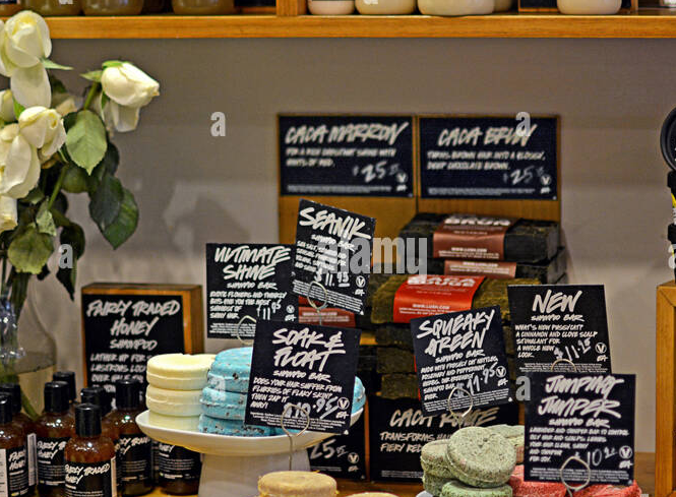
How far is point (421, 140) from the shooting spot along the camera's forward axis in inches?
109

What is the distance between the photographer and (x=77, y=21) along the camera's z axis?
2549 mm

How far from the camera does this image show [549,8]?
242cm

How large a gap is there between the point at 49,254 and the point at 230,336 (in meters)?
0.37

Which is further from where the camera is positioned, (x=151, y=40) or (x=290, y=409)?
(x=151, y=40)

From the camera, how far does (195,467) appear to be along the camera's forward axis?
8.64 ft

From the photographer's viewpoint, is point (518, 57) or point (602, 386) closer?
point (602, 386)

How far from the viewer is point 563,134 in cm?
271

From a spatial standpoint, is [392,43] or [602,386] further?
[392,43]

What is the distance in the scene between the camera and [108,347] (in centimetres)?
276

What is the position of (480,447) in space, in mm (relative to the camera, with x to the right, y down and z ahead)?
(218, 306, 2275)

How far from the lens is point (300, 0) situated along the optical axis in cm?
246

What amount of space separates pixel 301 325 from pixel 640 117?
2.63 feet

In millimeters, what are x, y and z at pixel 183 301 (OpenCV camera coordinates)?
(-281, 96, 2714)

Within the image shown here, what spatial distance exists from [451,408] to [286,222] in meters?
0.70

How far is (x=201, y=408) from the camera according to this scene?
7.76ft

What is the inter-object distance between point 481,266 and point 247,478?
559 millimetres

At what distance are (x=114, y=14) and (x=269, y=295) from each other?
55 cm

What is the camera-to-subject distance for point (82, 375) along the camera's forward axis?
291 centimetres

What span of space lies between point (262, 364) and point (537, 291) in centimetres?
46

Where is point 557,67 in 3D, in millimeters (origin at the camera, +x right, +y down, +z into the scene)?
(396, -326, 2697)
